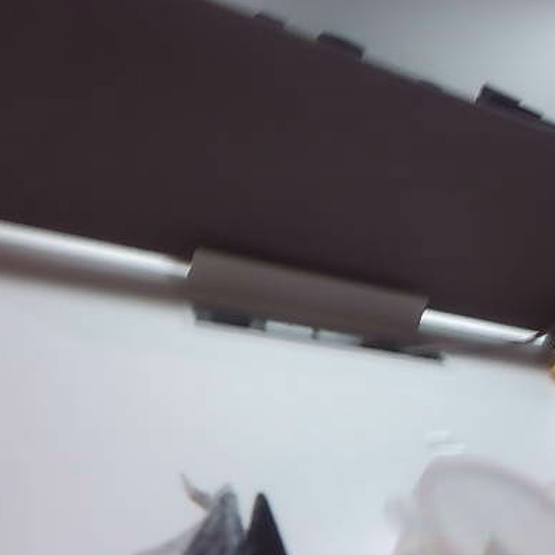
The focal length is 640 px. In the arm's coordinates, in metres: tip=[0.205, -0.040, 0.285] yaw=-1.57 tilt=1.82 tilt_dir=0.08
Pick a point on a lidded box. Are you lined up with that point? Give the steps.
Lidded box: pixel (511, 542)
Spot straight below the gripper: below the image
Offset right in the image ≈ 0.228 m
Offset up in the image ≈ 0.321 m
Image right, in the arm's axes = (cos(yaw), sin(yaw)) = (cos(-1.57), sin(-1.57)) = (0.001, -1.000)
Image up, in the arm's axes = (-sin(yaw), cos(yaw)) = (1.000, 0.001)
Move = offset right * image right + offset up * image up = 0.228 * (0.001, -1.000) + 0.321 * (1.000, 0.001) = (0.321, -0.228) m
Target = tip + move = (0.205, -0.040) + (0.321, -0.228) = (0.526, -0.268) m
Length of the move = sqrt(0.321^2 + (-0.228)^2) = 0.394 m
Lined up (within 0.02 m)? 0.394 >= 0.02, so no
